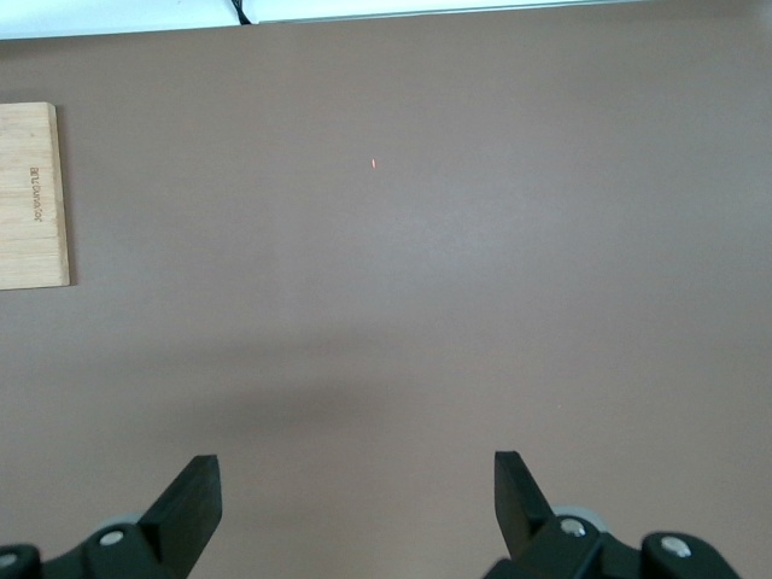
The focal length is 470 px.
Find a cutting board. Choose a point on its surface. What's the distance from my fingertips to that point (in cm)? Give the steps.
Where the fingertips would meet: at (358, 461), depth ≈ 16.4 cm
Cutting board: at (33, 238), depth ≈ 60.5 cm
Ahead = object depth - fingertip depth = 60.5 - 16.4 = 44.1 cm
Right of the fingertips ≈ -45.5 cm
Down from the fingertips ≈ -12.9 cm
Distance = sqrt(ahead^2 + right^2 + down^2) = sqrt(44.1^2 + (-45.5)^2 + (-12.9)^2) = 64.7 cm
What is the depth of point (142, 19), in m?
0.607
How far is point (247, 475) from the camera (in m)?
0.641
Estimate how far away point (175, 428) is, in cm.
63.7
